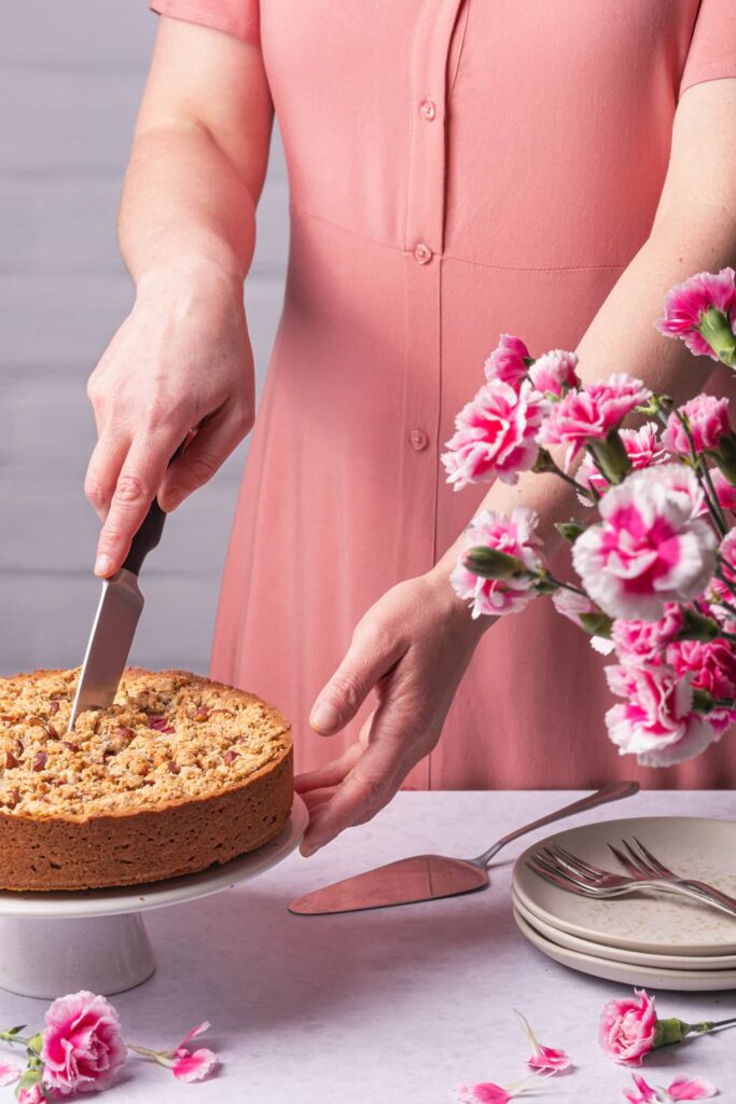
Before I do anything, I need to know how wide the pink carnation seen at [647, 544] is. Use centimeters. Around 6.7 cm across.
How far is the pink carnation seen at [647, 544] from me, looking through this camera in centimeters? Roughly 89.9 cm from the viewpoint.
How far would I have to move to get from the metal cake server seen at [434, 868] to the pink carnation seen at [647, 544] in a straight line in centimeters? About 54.5 cm.
